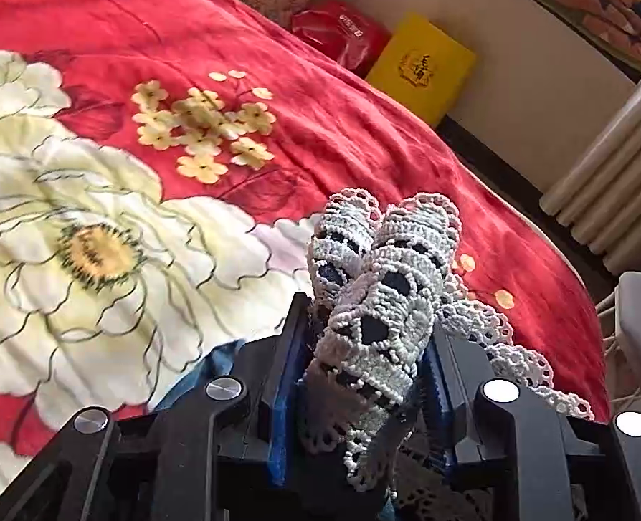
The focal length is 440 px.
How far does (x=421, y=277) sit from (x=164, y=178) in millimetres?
193

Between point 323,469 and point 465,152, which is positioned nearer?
point 323,469

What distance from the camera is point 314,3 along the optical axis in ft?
4.597

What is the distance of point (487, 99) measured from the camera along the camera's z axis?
137.8 cm

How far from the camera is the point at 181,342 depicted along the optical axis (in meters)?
0.185

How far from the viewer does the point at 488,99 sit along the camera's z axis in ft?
4.512

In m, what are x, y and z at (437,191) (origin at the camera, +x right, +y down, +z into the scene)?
(0.095, -0.056, 0.351)

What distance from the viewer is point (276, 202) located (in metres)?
0.270

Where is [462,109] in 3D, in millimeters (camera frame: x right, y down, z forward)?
(502, -532, 1447)

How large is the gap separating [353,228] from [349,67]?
4.621 ft

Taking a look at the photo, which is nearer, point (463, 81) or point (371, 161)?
point (371, 161)

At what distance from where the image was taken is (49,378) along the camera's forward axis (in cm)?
15.0

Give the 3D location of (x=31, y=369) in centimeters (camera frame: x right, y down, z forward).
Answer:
(-11.7, 4.8, 14.8)

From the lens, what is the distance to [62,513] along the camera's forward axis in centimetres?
4.9

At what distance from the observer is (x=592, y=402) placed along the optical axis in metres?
0.284

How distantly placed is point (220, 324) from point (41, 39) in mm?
265

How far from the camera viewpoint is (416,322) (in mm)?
93

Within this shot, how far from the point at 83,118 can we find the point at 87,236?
96 millimetres

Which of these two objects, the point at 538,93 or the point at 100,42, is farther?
the point at 538,93

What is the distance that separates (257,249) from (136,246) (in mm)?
66

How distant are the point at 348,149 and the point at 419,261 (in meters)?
0.237

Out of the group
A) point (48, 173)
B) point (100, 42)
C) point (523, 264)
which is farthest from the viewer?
point (523, 264)

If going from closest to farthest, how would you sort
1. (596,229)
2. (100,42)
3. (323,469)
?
(323,469) < (100,42) < (596,229)
